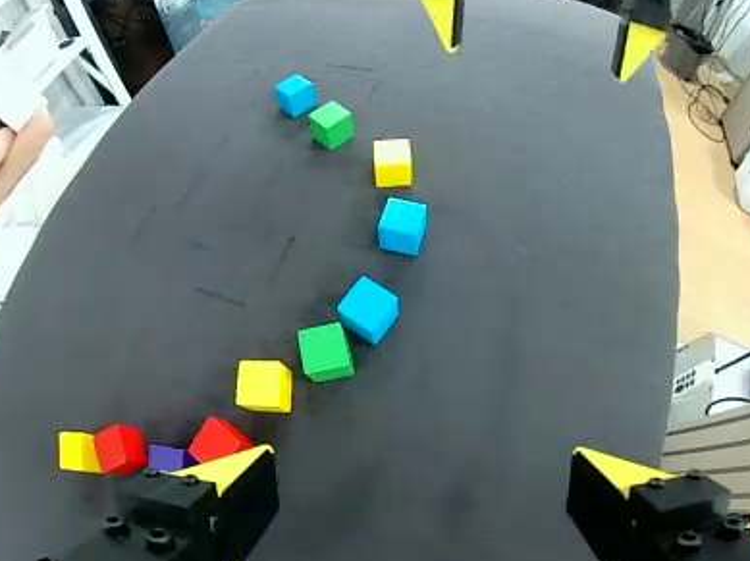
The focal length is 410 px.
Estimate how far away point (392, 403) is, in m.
0.27
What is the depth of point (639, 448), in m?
0.26
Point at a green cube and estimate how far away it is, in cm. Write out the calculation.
Location: (322, 344)
Edge pixels: (319, 327), (330, 378)
Span in pixels = √((330 - 319)² + (378 - 327)²) = 52 px
True span ≈ 3.4 cm
Depth = focal length · true span / span in pixels = 410 · 3.4 / 52 = 26.8 cm
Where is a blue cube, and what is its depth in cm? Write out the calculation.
Location: (371, 307)
Edge pixels: (348, 294), (391, 326)
Span in pixels = √((391 - 348)² + (326 - 294)²) = 54 px
True span ≈ 3.6 cm
Depth = focal length · true span / span in pixels = 410 · 3.6 / 54 = 27.3 cm
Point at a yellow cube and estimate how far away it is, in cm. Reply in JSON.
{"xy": [263, 382], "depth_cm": 24.5}
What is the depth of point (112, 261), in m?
0.31
